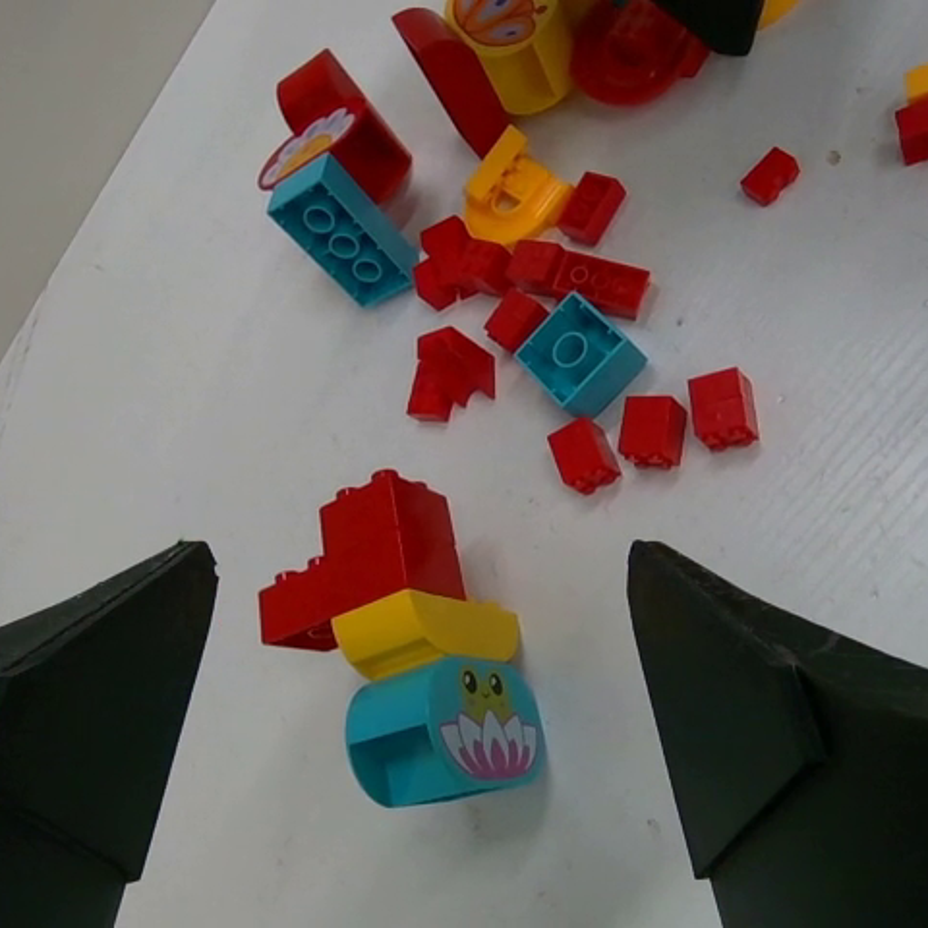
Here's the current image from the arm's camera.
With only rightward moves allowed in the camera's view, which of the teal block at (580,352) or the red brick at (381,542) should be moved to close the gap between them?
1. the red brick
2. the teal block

1

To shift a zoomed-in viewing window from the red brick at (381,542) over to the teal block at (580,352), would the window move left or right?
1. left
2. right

2

